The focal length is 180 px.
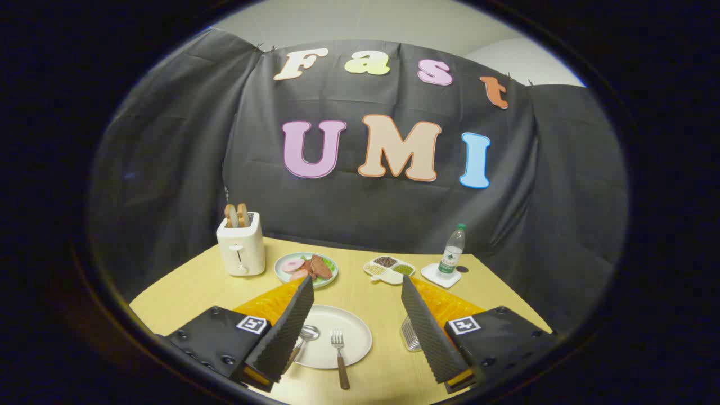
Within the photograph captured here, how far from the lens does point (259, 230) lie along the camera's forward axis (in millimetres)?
514

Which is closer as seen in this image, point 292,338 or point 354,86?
point 292,338

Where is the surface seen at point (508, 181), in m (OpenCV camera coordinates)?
(0.832, -0.186, 0.816)

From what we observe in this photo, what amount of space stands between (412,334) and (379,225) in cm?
65.9

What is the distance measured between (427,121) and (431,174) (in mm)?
313

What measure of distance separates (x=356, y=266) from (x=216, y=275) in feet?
1.634

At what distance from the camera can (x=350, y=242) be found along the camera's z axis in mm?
916

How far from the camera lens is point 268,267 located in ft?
1.756

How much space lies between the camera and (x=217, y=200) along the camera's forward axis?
78.6 centimetres

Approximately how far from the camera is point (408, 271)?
0.616m

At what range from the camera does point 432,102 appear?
756 millimetres

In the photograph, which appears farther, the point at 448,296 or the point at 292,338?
the point at 448,296

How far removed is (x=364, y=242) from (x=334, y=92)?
897mm

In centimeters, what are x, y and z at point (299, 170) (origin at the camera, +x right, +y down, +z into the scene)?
(-30.9, -21.6, 82.8)

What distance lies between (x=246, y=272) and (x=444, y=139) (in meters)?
1.039

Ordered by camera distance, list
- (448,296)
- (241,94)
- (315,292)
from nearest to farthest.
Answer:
(448,296) < (315,292) < (241,94)

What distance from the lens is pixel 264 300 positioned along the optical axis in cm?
8.9

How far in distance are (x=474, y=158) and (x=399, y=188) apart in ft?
1.521

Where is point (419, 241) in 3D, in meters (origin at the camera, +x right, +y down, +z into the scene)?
(0.288, 0.189, 0.918)

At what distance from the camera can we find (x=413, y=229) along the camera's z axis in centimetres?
90.5

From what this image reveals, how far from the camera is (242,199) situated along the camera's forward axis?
83.5 centimetres

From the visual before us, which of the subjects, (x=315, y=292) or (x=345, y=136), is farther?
(x=345, y=136)

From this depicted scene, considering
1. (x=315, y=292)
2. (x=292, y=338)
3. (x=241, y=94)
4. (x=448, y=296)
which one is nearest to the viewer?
(x=292, y=338)
